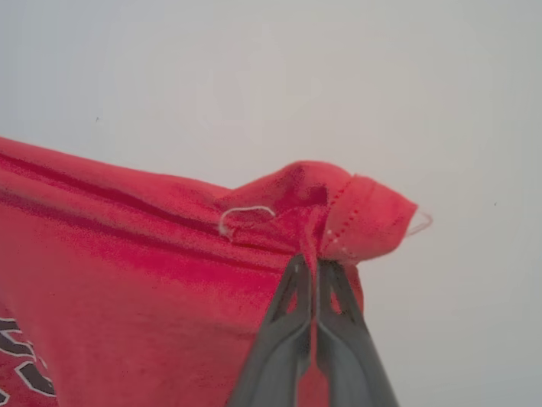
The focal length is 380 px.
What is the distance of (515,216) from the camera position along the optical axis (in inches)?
13.40

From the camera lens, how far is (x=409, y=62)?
0.377 meters

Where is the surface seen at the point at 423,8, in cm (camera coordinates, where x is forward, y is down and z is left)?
(36.7, -19.3, -15.0)

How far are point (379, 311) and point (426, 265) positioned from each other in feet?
0.302

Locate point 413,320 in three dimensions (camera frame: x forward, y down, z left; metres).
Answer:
(0.430, 0.140, -0.172)

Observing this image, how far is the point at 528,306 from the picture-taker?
357 mm

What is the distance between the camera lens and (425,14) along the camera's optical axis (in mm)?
367

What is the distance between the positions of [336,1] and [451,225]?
263mm

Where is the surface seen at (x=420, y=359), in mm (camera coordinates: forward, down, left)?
(442, 196, -187)

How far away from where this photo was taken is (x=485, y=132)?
335mm

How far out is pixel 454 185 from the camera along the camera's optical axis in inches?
14.28

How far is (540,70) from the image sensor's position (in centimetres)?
32.3

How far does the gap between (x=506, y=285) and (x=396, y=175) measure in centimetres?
16.3

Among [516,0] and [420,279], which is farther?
[420,279]

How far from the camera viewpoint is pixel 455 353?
0.415 m

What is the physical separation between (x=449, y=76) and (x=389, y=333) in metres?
0.305

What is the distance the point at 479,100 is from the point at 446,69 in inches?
1.83

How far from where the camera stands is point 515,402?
39.3cm

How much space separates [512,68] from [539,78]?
0.99 inches
